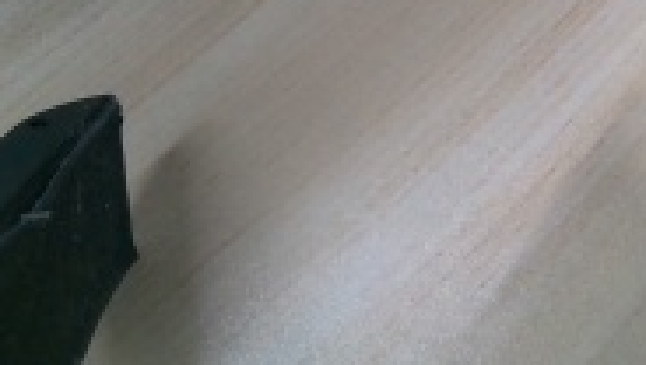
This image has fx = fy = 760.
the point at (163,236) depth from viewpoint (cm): 10.7
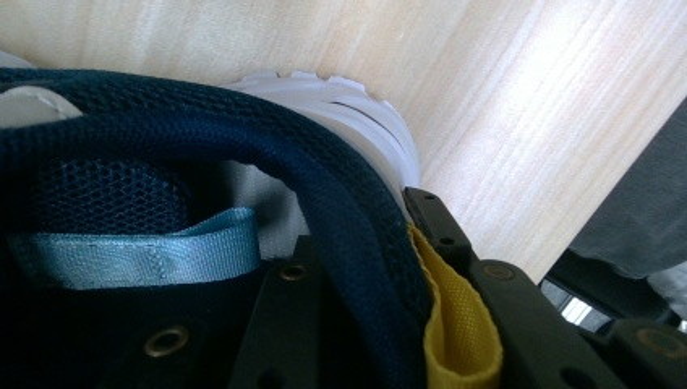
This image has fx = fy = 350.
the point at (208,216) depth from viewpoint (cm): 9.3
